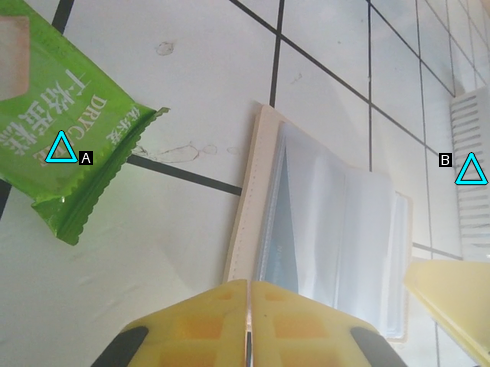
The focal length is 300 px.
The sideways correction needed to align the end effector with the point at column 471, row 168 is 24 centimetres right.
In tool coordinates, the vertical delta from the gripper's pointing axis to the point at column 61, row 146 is 4 centimetres up.
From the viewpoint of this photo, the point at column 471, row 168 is 32 centimetres away.
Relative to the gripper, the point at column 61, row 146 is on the left.
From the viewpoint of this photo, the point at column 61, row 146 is 8 centimetres away.
